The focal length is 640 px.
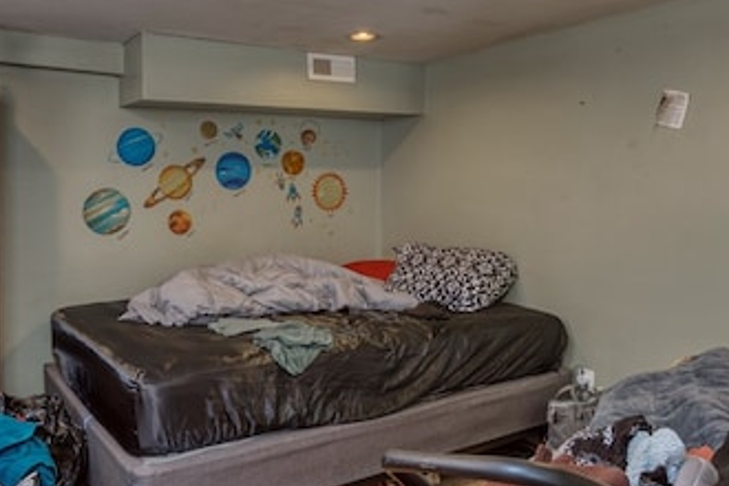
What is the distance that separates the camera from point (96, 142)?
343 centimetres

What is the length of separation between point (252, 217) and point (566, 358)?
2.01m

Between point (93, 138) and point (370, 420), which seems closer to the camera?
point (370, 420)

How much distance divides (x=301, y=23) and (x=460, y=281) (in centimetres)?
159

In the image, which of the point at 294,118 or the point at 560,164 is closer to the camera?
the point at 560,164

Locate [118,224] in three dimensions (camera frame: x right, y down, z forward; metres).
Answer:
(-1.42, -0.11, 3.55)

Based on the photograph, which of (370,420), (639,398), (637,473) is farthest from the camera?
(370,420)

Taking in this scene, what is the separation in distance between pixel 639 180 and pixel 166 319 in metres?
2.26

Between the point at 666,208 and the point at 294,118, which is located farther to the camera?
the point at 294,118

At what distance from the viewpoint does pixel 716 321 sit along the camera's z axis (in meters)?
2.78

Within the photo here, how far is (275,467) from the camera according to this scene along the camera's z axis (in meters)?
2.45

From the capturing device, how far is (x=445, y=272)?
359cm

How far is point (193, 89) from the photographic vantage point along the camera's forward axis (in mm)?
3280

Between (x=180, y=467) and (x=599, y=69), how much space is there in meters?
2.56

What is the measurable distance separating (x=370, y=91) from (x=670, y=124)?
1713 mm

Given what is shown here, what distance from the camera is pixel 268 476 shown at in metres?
2.44

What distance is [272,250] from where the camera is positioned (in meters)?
4.15

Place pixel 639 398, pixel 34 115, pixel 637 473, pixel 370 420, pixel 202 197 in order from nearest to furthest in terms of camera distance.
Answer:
pixel 637 473 → pixel 639 398 → pixel 370 420 → pixel 34 115 → pixel 202 197

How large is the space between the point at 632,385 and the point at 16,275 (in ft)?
9.63

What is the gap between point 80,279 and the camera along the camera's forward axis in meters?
3.46

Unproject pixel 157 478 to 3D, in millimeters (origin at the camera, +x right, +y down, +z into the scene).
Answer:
(-713, 796, 2195)

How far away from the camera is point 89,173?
343cm

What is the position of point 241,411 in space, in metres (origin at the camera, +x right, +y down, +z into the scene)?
(-0.46, 0.62, 2.38)
